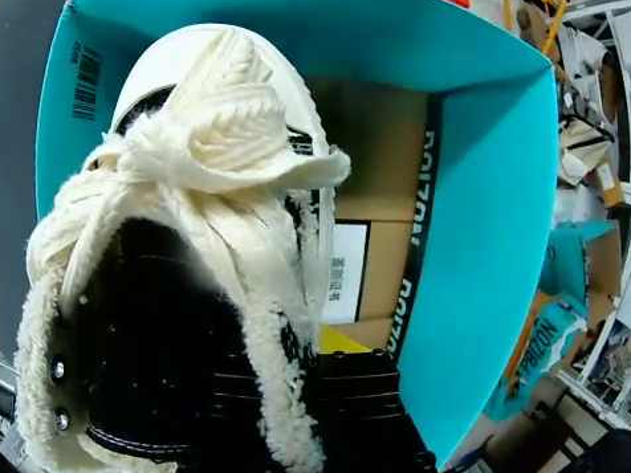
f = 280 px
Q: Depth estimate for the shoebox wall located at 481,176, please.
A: 191 millimeters.
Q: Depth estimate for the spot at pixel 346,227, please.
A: 271 millimeters.
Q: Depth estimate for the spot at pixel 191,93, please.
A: 67 millimeters.
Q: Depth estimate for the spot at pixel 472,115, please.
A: 192 millimeters.
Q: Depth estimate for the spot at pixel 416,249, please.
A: 269 millimeters.
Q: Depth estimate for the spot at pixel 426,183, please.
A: 256 millimeters.
